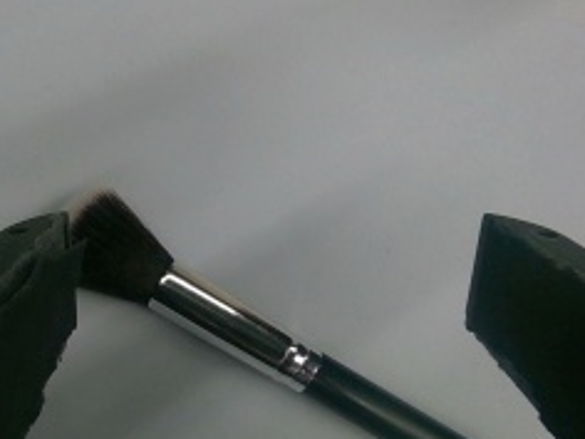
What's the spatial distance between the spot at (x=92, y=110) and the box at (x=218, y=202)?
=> no box in this image
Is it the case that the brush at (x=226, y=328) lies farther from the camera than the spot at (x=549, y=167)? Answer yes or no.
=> no
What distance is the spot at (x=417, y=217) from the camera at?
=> 176 mm
